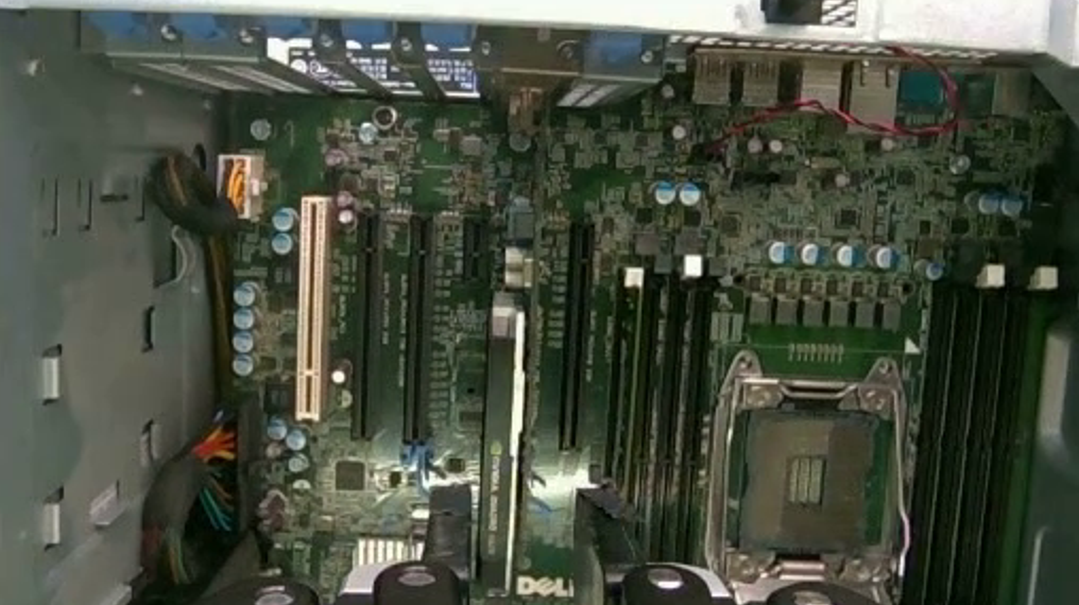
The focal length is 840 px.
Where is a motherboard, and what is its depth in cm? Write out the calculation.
Location: (655, 296)
Opposite edges: (256, 410), (926, 387)
Size in pixels = √((926 - 256)² + (410 - 387)²) = 670 px
Physical size ≈ 26.6 cm
Depth = focal length × physical size / size in pixels = 840 × 26.6 / 670 = 33.3 cm
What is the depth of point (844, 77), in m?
0.294
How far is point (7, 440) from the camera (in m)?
0.192
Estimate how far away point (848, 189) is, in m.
0.322
